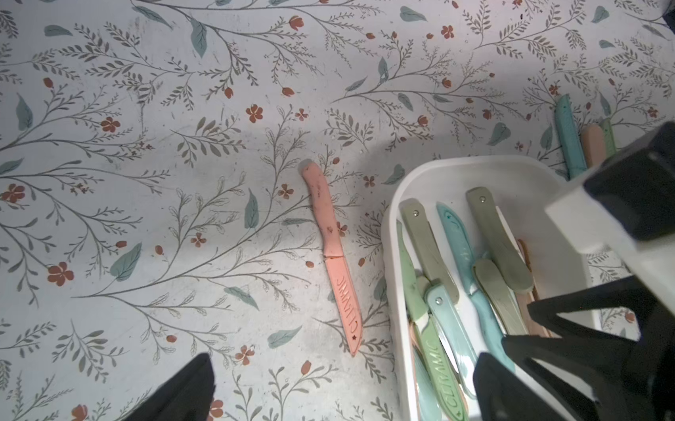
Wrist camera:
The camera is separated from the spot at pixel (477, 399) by 0.091 m.
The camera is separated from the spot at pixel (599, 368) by 0.123 m.
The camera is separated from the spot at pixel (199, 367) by 0.086 m.
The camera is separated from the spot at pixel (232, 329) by 0.233 m.
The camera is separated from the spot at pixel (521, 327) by 0.242 m.
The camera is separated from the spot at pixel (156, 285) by 0.232 m.
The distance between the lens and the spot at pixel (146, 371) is 0.221 m.
